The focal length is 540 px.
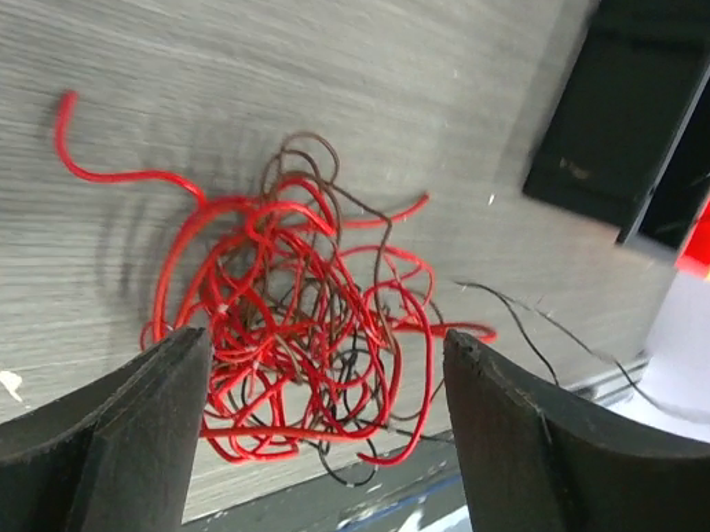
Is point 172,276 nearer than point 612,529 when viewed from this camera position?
No

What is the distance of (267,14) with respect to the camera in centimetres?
19.6

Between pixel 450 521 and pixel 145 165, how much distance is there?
0.465m

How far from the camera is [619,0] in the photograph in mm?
333

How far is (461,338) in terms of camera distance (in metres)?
0.128

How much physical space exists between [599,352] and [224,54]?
0.584 meters

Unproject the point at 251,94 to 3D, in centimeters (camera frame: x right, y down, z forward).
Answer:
(-4.0, -6.5, 20.4)

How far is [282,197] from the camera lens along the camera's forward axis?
23.3 cm

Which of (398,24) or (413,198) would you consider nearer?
(398,24)

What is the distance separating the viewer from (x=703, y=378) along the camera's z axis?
757 millimetres

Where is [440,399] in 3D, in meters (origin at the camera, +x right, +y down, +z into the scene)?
(0.065, 0.101, 0.411)

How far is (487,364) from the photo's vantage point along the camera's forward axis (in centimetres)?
11.1

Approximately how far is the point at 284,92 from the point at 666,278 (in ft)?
2.168

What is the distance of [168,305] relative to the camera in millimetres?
216

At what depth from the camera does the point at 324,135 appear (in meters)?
0.236

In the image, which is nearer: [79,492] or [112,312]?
[79,492]

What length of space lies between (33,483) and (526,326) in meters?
0.443

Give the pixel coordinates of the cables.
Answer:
(296,336)
